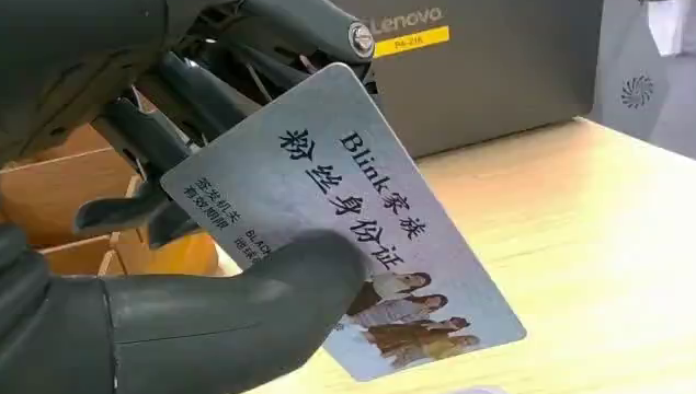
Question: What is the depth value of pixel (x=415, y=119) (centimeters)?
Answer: 44.8 centimeters

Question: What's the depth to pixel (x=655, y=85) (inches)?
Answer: 46.0 inches

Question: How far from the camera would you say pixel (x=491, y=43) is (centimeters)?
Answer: 41.8 centimeters

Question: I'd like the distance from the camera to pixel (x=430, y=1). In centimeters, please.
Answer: 40.0 centimeters

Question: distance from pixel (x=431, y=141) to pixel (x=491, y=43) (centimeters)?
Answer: 10.1 centimeters

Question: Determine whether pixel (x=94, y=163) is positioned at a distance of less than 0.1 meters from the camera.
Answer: no

